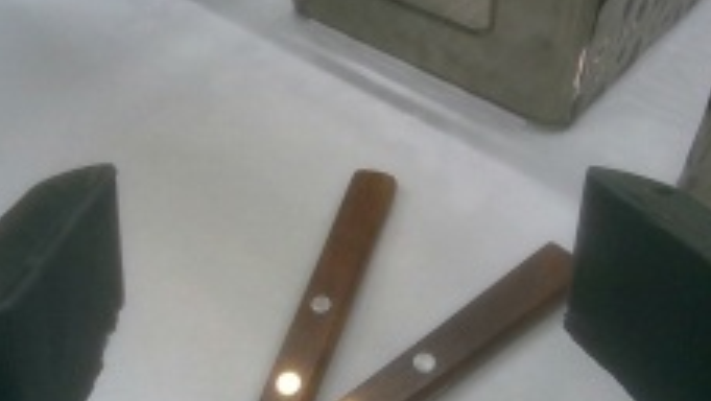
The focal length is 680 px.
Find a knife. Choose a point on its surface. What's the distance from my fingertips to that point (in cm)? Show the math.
Where the fingertips would meet: at (337, 200), depth ≈ 11.2 cm
Knife: at (527, 292), depth ≈ 20.2 cm
Ahead = object depth − fingertip depth = 20.2 − 11.2 = 9.0 cm
Right of the fingertips ≈ 6.3 cm
Down from the fingertips ≈ 3.3 cm
Distance = √(ahead² + right² + down²) = √(9.0² + 6.3² + 3.3²) = 11.5 cm
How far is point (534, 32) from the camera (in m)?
0.242
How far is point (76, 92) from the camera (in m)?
0.317
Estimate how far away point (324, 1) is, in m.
0.323
